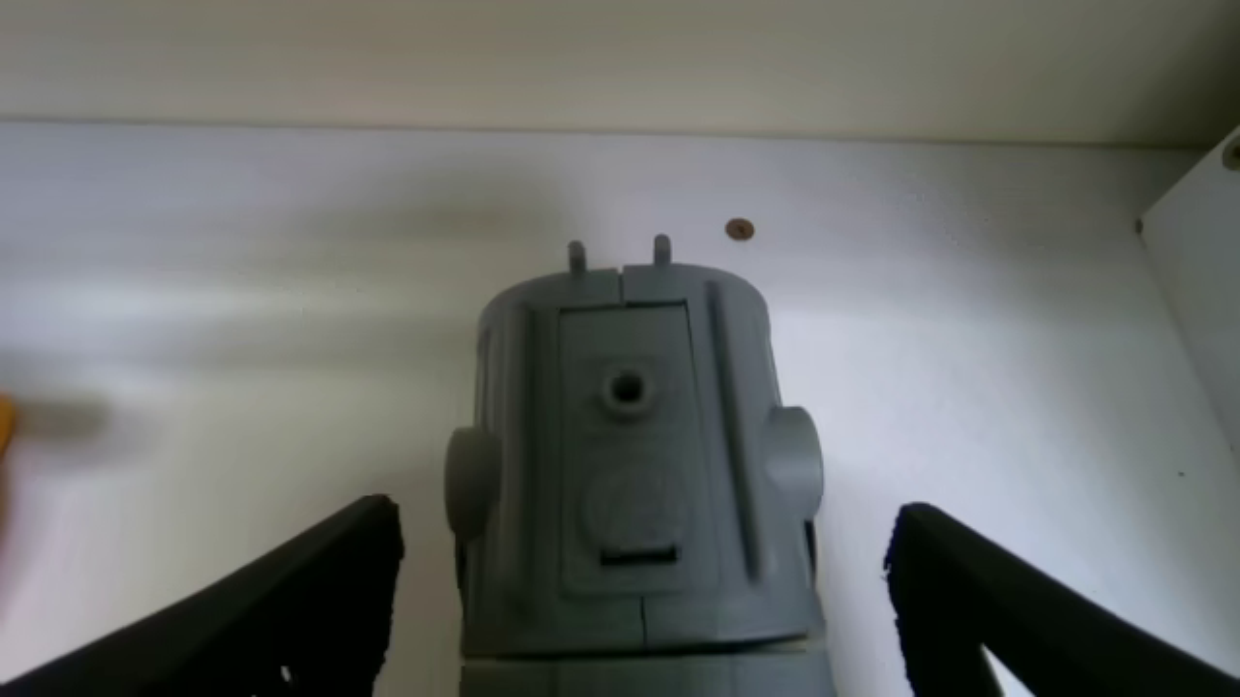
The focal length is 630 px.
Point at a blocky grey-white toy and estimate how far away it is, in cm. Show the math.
Pixel: (634, 473)
Edge pixels: (447, 480), (820, 462)
Apparent size = sqrt((820 - 447)^2 + (480 - 462)^2) = 373 px
True size ≈ 4.5 cm
Distance from the camera = focal length * true size / apparent size = 630 * 4.5 / 373 = 7.6 cm
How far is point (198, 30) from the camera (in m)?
0.170
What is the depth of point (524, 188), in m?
0.181
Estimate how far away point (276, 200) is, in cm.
18.2
